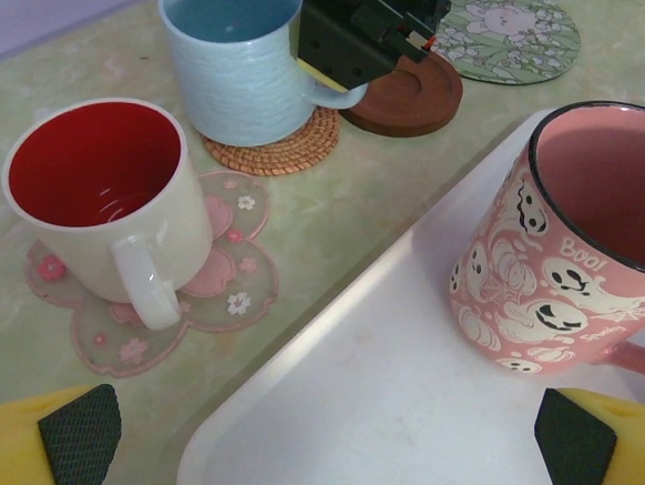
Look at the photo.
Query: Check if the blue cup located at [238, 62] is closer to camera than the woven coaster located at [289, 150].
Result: Yes
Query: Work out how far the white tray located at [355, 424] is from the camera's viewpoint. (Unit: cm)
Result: 22.2
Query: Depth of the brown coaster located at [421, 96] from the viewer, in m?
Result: 0.355
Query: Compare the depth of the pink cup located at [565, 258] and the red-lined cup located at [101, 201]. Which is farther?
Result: red-lined cup
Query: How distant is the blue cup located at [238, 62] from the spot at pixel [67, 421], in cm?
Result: 22.3
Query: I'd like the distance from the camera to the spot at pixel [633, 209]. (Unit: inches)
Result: 8.1
